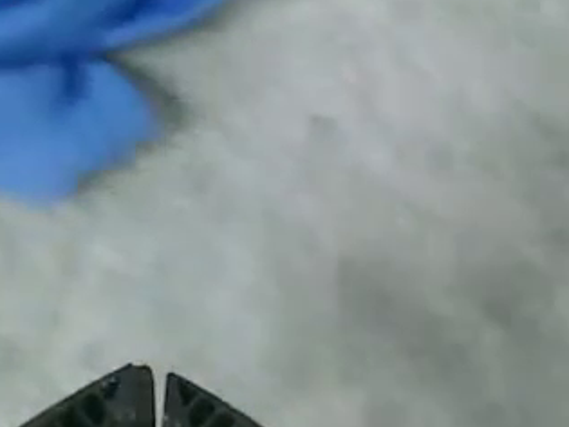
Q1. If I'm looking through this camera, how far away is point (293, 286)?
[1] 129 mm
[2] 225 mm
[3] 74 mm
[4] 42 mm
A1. [2]

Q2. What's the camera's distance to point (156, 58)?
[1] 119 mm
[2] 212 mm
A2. [2]

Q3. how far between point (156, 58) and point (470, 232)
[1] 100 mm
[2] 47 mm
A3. [1]

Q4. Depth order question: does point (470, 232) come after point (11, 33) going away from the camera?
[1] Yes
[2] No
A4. [1]

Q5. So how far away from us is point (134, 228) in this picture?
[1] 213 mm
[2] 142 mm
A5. [1]

